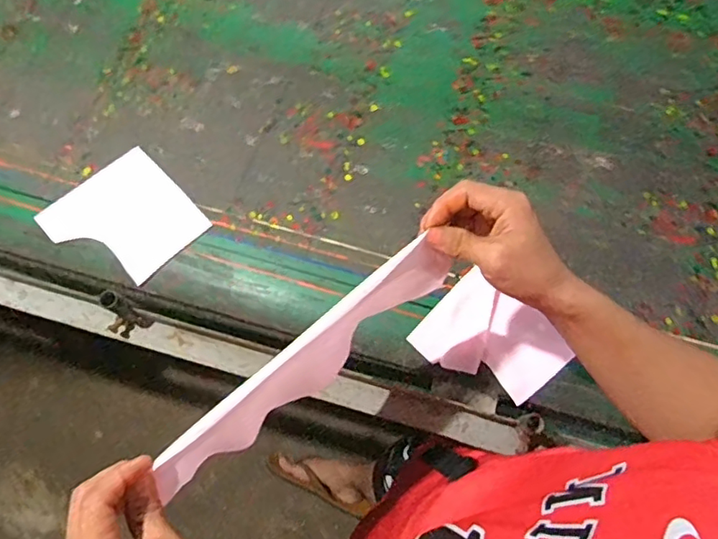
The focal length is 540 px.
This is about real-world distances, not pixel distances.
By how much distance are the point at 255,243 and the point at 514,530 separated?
43.9 centimetres

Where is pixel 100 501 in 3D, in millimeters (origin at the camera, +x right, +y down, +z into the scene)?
(-162, 146, 348)

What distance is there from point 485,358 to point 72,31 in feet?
2.42

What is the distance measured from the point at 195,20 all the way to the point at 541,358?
2.214 feet

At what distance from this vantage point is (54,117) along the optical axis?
0.75 meters

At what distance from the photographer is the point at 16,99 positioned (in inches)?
30.14

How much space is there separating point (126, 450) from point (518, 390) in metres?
1.32

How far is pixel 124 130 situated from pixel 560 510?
2.243ft

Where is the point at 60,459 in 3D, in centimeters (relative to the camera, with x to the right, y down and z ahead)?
(-80.8, 51.8, 151.1)

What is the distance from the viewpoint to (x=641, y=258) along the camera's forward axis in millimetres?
642

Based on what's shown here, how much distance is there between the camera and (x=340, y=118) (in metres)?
0.74

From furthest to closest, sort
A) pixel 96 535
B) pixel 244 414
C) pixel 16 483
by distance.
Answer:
pixel 16 483 → pixel 244 414 → pixel 96 535

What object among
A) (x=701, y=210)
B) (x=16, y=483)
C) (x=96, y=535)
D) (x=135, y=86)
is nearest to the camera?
(x=96, y=535)

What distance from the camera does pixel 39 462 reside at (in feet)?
4.99

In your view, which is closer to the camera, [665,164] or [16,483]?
[665,164]

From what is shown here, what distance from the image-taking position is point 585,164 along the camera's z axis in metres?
0.69

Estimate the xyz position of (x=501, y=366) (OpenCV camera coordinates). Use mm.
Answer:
(163, 112, 605)

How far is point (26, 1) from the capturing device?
85.0 centimetres

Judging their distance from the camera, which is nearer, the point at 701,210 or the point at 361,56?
the point at 701,210

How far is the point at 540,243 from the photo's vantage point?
1.335 feet

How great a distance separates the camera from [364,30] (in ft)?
2.61

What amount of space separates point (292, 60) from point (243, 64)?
6.9 centimetres

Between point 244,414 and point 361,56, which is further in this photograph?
point 361,56
